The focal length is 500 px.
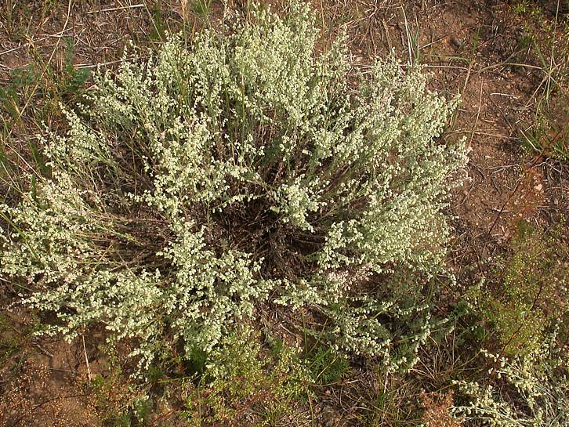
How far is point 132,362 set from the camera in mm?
2777

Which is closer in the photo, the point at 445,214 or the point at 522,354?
the point at 522,354

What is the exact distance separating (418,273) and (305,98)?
1.26 m

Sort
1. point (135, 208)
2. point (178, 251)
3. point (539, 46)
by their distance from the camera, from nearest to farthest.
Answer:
point (178, 251) → point (135, 208) → point (539, 46)

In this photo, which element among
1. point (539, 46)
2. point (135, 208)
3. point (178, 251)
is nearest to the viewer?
point (178, 251)

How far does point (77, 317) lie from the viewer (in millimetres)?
2520

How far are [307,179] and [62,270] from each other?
4.50ft

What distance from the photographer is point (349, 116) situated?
9.17 ft

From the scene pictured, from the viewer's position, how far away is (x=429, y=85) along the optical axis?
12.3 ft

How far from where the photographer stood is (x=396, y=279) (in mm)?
2896

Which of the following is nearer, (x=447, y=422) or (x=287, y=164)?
(x=447, y=422)

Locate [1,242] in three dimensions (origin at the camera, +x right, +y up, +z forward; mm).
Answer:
(-1674, -172, 2974)

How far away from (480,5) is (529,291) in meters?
2.39

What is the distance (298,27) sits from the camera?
3118 mm

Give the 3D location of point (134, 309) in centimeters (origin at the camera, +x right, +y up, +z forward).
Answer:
(-76, -49, 254)

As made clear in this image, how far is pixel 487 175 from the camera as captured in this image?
3.48m

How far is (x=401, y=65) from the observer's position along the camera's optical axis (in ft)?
12.2

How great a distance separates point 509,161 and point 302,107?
1.63m

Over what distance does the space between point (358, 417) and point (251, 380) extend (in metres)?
0.68

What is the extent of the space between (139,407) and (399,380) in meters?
1.42

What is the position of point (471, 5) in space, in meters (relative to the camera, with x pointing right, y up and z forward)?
(1.48, 1.65, 3.99)

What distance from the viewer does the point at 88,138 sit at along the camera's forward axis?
292cm
